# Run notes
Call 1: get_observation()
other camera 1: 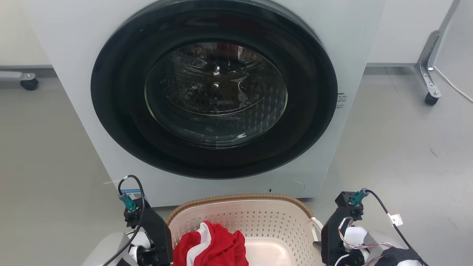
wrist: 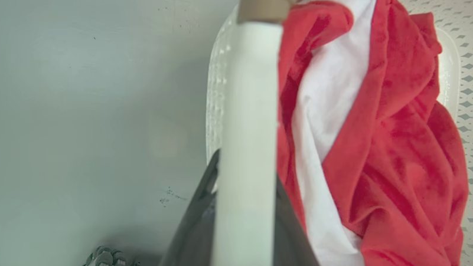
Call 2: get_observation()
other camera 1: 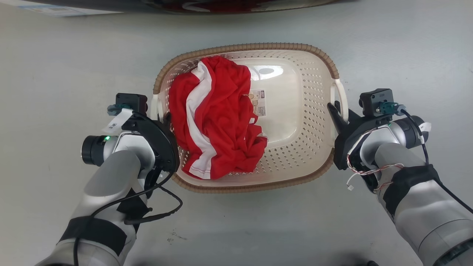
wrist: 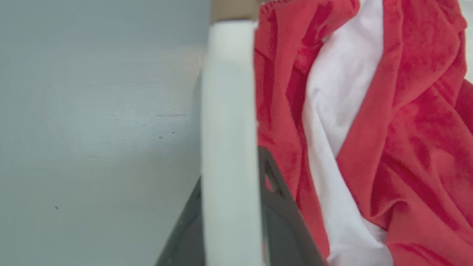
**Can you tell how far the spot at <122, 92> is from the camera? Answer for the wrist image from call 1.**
37cm

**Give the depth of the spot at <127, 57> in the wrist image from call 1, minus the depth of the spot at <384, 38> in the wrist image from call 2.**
24cm

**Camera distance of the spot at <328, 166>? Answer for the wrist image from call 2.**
12cm

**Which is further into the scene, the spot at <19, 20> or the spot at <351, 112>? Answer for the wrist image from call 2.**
the spot at <19, 20>

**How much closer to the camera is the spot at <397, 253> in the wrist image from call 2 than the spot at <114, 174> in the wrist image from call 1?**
26cm

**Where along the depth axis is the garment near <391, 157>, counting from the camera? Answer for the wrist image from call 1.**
14cm

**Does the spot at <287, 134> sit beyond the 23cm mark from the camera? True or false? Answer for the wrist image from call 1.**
false

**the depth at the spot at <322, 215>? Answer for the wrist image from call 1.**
12cm

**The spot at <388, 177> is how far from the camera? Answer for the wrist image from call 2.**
13cm

